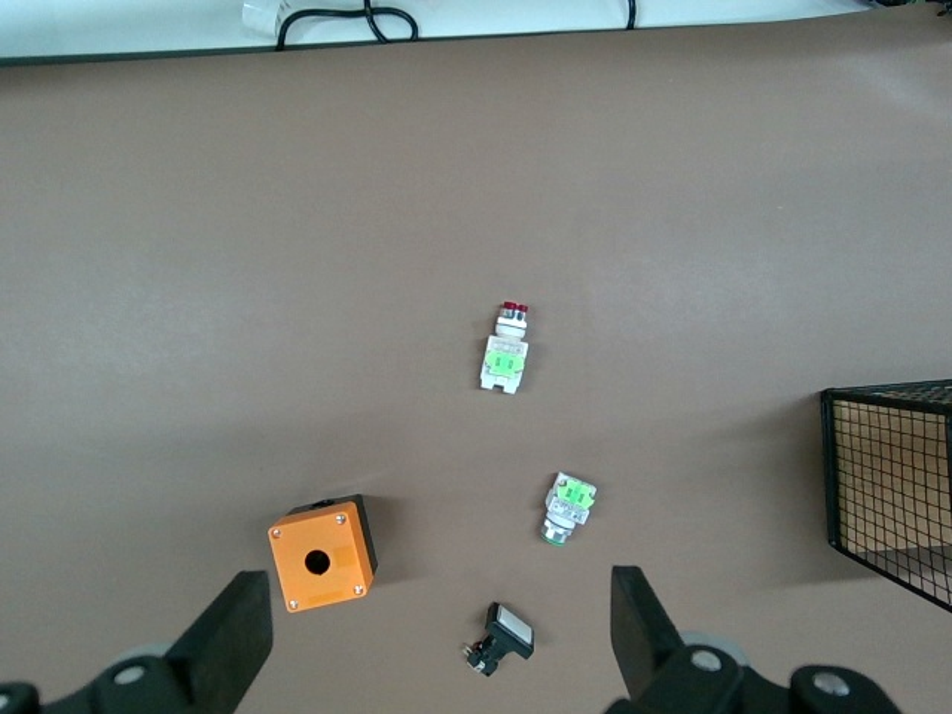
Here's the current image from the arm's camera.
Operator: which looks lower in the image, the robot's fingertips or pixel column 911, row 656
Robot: Pixel column 911, row 656
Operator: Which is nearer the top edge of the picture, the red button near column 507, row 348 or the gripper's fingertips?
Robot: The red button near column 507, row 348
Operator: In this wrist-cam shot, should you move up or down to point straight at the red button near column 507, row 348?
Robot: Up
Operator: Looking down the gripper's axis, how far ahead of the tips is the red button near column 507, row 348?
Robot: 375 mm
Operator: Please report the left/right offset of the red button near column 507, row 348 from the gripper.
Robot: 35 mm right
